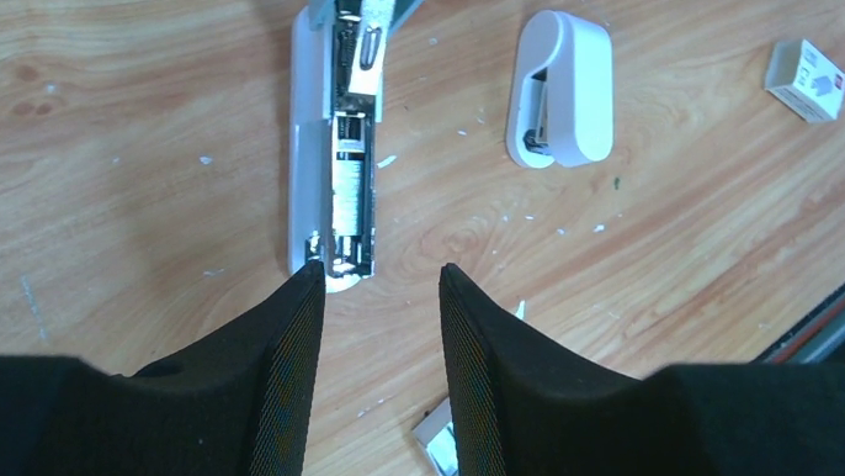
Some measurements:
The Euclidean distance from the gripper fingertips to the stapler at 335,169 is 4 cm.
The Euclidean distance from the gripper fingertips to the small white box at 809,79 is 32 cm.
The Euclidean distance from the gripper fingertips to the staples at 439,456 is 12 cm.
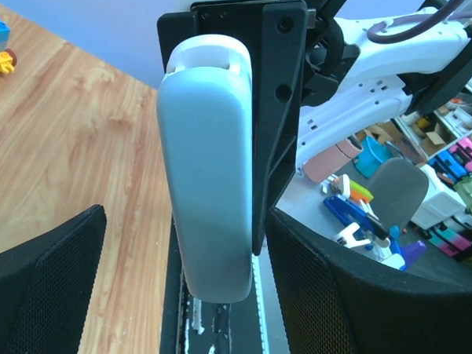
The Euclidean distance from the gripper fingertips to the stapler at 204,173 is 4 cm.
